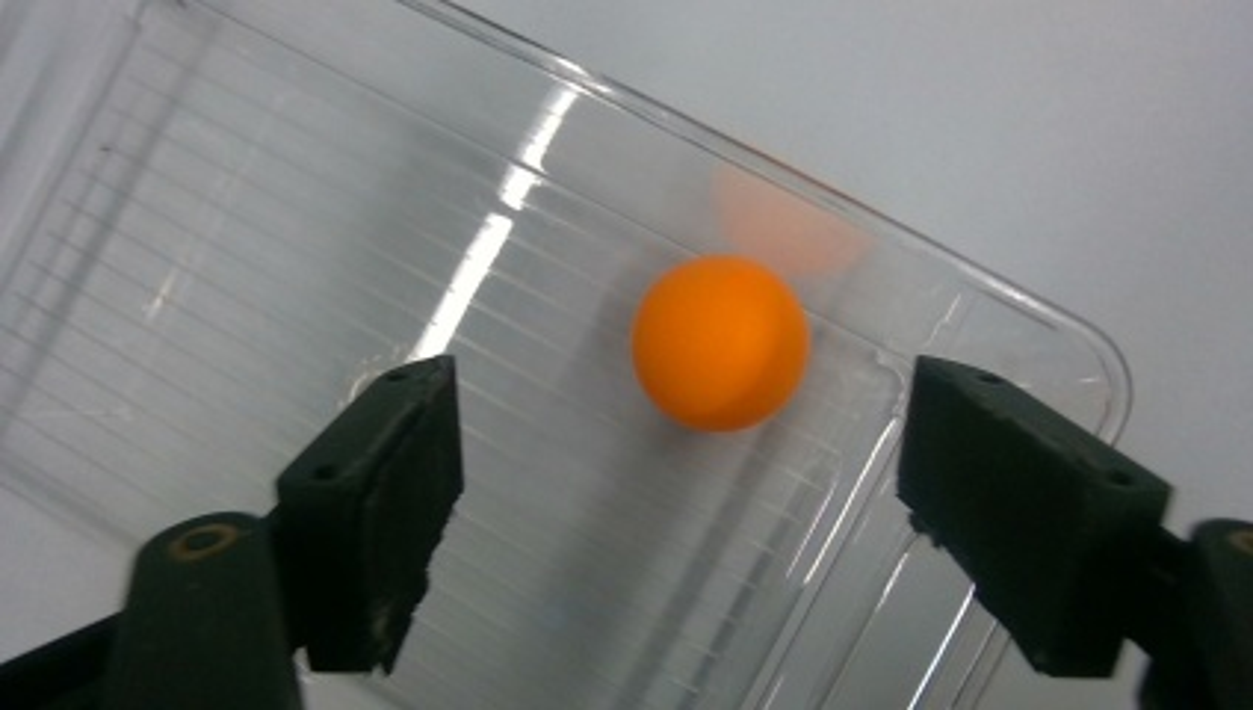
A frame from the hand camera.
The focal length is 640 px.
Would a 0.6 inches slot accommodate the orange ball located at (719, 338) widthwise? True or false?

False.

